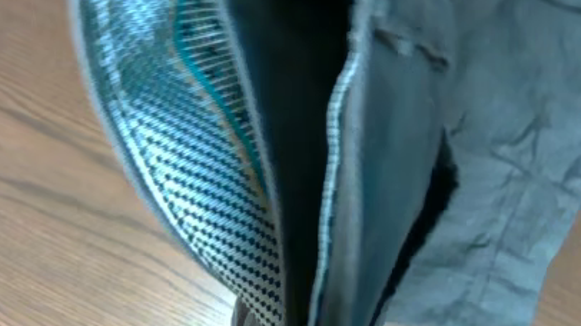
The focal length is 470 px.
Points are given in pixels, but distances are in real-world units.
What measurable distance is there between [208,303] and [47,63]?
0.955 feet

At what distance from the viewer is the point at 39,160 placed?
48.3 centimetres

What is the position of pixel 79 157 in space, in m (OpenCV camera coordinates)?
(-0.211, -0.004, 0.474)

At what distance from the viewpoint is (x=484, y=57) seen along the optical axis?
0.399m

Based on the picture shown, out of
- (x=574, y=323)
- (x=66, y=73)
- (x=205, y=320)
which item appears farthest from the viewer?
(x=66, y=73)

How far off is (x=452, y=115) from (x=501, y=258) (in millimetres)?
132

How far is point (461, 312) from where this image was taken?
0.396 meters

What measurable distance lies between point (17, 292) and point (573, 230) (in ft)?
1.770

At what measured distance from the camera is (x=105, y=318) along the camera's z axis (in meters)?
0.463

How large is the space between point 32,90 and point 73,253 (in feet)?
0.562

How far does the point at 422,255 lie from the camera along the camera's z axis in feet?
1.319

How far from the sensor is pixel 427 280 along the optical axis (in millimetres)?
401

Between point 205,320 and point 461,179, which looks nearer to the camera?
point 461,179

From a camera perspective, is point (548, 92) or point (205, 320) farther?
point (205, 320)

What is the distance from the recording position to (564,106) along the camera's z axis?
385mm

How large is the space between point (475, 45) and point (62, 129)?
403 millimetres

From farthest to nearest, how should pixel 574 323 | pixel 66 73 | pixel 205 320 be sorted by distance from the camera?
pixel 66 73, pixel 205 320, pixel 574 323

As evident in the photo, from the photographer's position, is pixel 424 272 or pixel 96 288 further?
pixel 96 288

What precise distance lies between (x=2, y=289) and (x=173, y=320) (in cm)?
19.3

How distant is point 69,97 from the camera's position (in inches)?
18.83

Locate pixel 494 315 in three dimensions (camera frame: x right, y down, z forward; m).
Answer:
(0.179, 0.133, 0.390)

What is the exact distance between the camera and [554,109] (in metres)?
0.387

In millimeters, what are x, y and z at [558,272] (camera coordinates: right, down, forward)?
(231, 94, 382)
